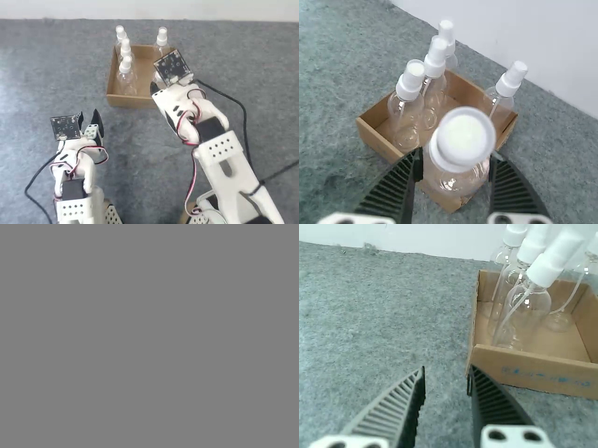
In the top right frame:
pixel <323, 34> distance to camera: 447 millimeters.
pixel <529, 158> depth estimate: 369 millimeters.
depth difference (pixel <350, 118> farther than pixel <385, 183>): 254 millimeters.
